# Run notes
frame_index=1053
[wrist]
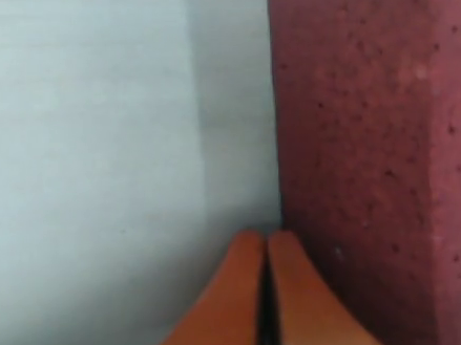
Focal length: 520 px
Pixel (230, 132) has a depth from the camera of 12.0 cm.
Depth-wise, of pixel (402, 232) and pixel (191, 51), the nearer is pixel (402, 232).
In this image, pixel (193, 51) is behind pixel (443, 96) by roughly 3.4 cm.
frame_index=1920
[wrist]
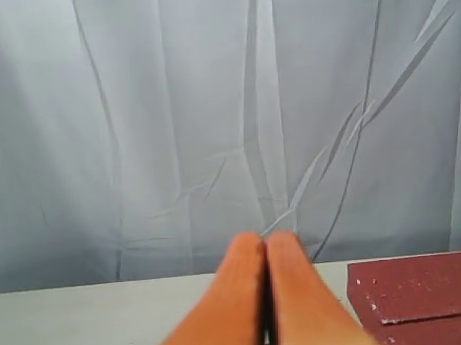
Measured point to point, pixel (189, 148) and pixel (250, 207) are 12.8 cm apart.
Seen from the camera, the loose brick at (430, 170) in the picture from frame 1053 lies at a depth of 8.1 cm.
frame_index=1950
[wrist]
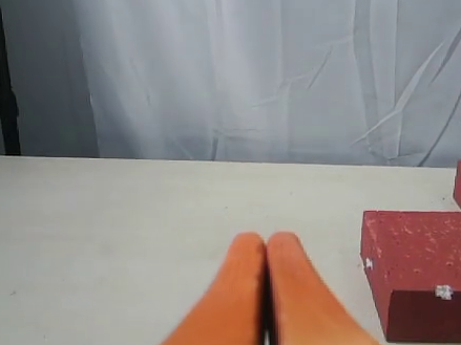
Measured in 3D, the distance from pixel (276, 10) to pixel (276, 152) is 20.7 cm.
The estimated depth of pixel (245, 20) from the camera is 68.1 cm.
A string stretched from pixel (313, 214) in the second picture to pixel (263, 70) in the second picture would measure 23.3 cm.
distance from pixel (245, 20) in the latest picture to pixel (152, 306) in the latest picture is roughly 40.1 cm
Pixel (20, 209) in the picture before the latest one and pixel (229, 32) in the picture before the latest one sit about 38.4 cm from each other.
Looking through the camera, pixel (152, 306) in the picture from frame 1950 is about 44.9 cm away.
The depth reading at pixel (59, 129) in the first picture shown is 10.2 cm.
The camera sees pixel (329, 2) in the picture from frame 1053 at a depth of 9.5 cm.
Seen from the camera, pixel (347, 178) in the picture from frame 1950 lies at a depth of 67.0 cm.
